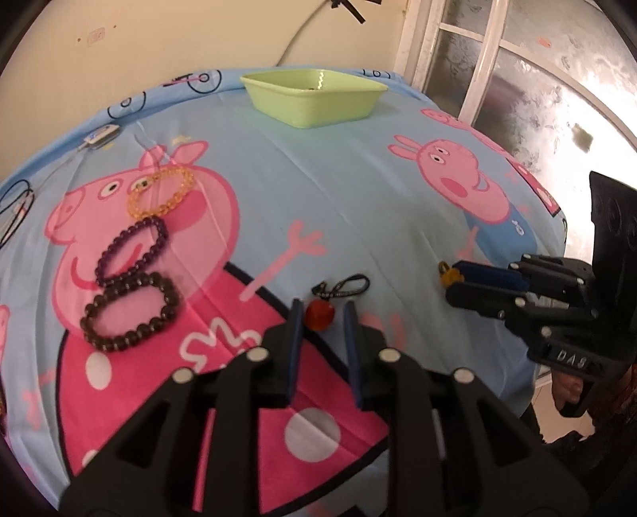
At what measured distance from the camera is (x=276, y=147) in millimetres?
231

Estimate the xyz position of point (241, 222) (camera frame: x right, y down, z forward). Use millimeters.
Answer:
(-55, -21, 162)

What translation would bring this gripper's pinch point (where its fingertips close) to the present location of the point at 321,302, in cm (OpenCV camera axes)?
(0.0, -1.0, -0.9)

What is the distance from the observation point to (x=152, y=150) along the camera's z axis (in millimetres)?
221

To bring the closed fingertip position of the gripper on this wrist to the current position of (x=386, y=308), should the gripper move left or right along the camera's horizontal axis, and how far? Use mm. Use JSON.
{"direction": "right", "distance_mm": 38}

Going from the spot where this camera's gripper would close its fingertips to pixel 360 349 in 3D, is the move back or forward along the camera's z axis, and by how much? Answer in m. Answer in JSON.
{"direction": "back", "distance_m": 0.047}

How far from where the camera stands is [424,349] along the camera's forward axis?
0.399 ft

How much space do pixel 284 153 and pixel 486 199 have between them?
0.228 metres

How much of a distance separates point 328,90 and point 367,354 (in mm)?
254

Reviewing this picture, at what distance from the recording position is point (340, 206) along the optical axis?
0.601ft

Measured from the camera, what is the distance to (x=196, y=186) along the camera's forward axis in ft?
0.596

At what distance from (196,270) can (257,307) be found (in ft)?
0.150

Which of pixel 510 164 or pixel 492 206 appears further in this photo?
pixel 510 164

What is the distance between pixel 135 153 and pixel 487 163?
487 millimetres

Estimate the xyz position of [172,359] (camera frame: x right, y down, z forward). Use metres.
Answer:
(-0.077, 0.055, 0.100)

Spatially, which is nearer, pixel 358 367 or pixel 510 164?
pixel 358 367

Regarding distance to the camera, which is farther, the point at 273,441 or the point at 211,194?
the point at 211,194

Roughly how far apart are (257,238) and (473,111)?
619 mm

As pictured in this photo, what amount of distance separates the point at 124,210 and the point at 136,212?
1.7 centimetres

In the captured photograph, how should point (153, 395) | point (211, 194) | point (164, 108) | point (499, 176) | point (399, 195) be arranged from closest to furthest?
point (153, 395), point (211, 194), point (399, 195), point (499, 176), point (164, 108)

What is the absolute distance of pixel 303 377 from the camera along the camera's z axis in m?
0.106

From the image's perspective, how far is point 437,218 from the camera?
0.635 ft

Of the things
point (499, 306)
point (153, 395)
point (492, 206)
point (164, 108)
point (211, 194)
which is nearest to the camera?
point (153, 395)

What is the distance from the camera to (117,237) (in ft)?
0.442

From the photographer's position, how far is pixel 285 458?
0.081 metres

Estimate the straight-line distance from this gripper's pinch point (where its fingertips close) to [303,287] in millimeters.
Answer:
19

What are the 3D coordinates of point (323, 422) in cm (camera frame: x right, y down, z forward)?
(0.1, 7.9, 9.4)
